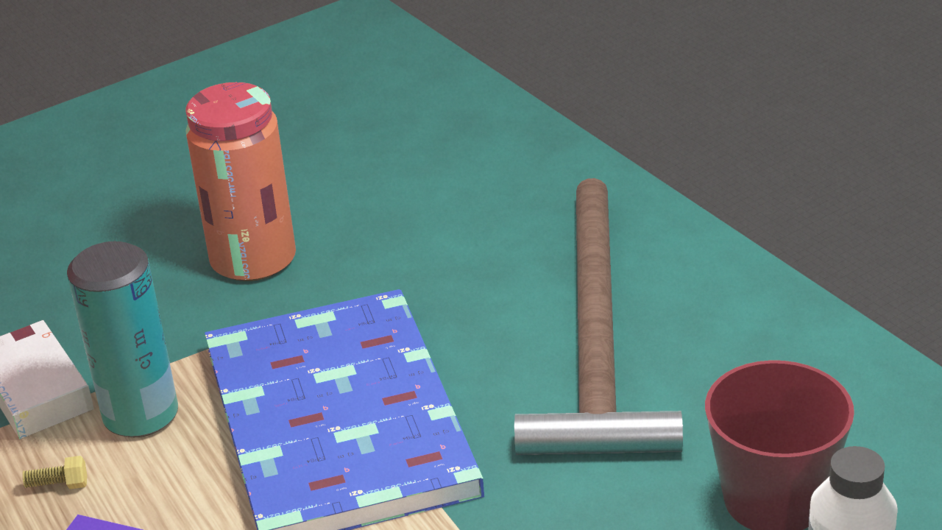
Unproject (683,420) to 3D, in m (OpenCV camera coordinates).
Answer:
(0.144, 0.105, 1.208)

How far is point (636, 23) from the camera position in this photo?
3.41m

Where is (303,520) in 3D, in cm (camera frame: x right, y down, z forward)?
(-10.6, 16.2, 112.7)

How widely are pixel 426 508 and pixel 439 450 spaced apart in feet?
0.14

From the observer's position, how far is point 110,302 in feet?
3.79

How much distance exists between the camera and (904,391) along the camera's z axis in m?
1.22

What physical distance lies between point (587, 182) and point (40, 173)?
46.9 cm

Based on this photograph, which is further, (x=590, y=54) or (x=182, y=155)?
(x=590, y=54)

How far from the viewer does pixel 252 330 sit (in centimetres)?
128.8

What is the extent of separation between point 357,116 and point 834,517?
0.68 m

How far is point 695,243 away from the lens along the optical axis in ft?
4.50

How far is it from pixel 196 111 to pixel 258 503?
0.31 m

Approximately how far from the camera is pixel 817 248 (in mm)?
2797

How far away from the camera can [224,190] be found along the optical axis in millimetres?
1311

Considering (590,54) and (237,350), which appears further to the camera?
(590,54)

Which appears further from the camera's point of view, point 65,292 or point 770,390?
point 65,292

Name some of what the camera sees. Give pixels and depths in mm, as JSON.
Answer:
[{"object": "jar", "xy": [240, 181], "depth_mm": 1306}, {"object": "book", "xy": [341, 417], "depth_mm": 1205}]

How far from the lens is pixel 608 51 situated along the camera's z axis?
131.18 inches
